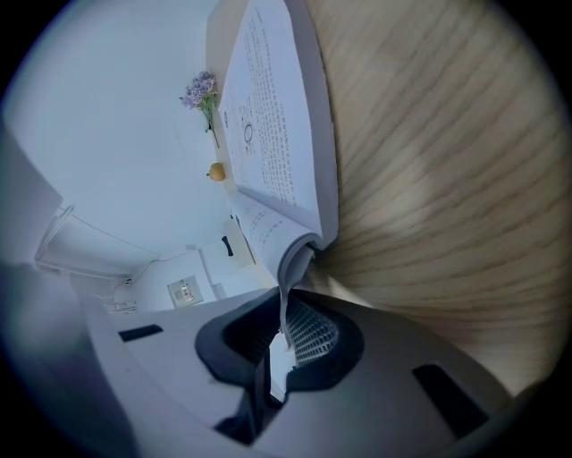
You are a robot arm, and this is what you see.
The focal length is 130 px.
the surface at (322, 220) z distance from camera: 89 millimeters.
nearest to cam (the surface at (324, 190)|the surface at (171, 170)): The surface at (324, 190).
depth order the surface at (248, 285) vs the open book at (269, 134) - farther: The surface at (248, 285).
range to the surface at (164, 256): 1808 millimeters.
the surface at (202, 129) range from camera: 654 millimeters.
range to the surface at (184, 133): 611 millimeters.
